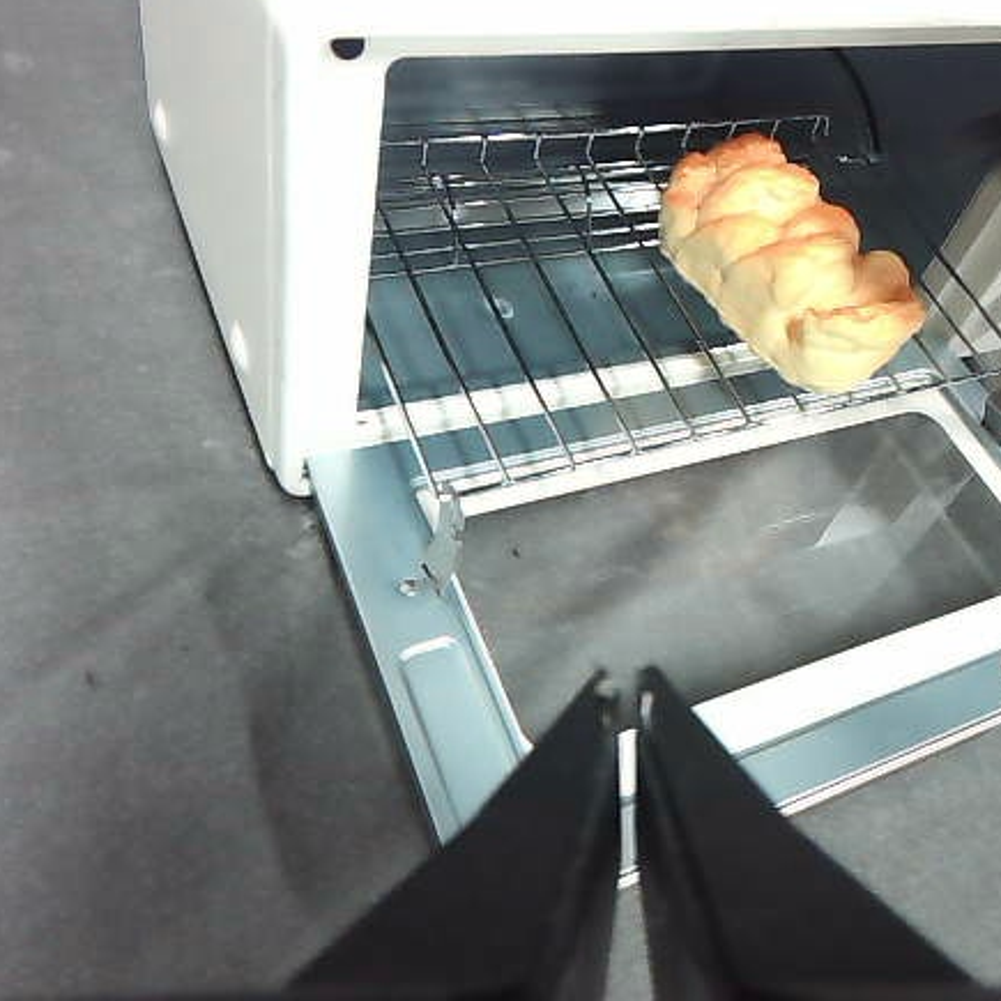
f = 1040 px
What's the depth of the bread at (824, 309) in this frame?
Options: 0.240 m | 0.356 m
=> 0.356 m
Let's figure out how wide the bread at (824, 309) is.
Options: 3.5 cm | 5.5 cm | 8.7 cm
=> 5.5 cm
